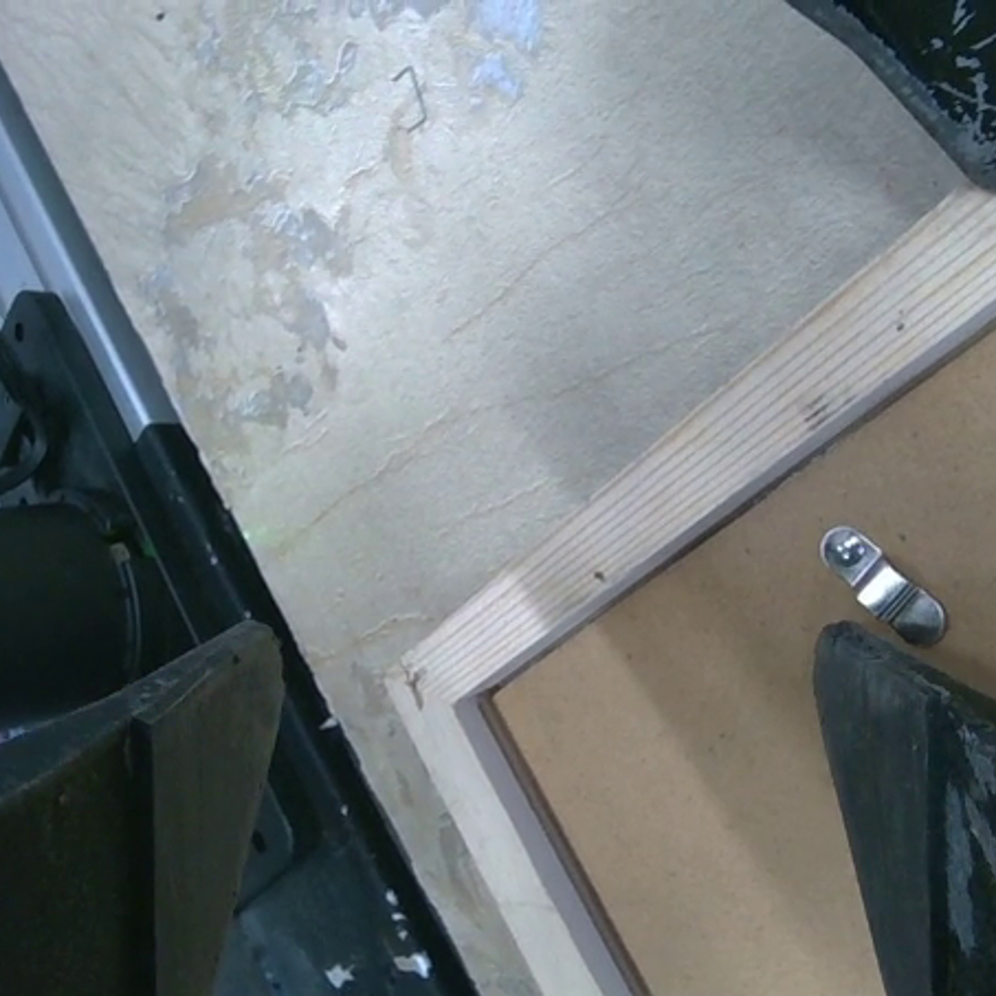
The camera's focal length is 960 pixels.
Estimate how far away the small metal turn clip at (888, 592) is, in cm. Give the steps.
Actual size ≈ 2.3 cm
Edge pixels: (825, 535), (939, 638)
Size in pixels = sqrt((939 - 825)^2 + (638 - 535)^2) = 154 px
Depth = focal length * actual size / size in pixels = 960 * 2.3 / 154 = 14.3 cm
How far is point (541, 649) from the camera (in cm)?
18.8
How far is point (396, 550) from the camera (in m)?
0.229
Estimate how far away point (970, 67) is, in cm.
10.7
